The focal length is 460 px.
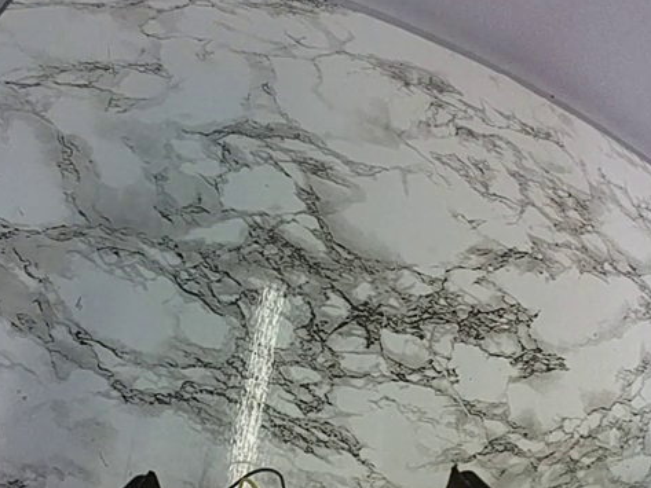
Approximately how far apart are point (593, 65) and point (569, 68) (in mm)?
32

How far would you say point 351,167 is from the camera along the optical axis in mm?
352

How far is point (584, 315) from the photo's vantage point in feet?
1.257

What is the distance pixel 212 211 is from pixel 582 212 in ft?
1.222

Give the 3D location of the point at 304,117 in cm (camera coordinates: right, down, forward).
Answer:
(-1.6, -9.9, 35.6)

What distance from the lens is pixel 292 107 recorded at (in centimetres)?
35.5

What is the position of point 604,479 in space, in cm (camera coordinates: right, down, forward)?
(25.1, 20.5, 32.5)

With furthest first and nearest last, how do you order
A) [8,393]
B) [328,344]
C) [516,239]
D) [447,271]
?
1. [516,239]
2. [447,271]
3. [328,344]
4. [8,393]

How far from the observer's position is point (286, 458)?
25.4 centimetres

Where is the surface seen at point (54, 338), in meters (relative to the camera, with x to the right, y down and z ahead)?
(-0.157, 0.054, 0.234)

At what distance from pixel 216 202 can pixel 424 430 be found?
207 mm

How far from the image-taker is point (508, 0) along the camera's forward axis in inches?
16.61

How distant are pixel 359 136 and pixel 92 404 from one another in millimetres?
274

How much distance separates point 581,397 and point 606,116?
38.7 cm

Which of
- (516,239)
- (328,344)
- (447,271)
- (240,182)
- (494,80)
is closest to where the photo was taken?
(328,344)

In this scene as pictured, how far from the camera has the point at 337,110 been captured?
1.213 feet

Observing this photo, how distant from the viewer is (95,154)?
0.936ft

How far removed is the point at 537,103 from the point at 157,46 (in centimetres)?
40.7

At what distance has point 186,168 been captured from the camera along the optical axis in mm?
305

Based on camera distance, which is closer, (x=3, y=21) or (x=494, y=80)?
(x=3, y=21)

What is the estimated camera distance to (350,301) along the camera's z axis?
308 mm

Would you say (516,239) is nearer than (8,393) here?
No

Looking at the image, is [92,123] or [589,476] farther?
[589,476]
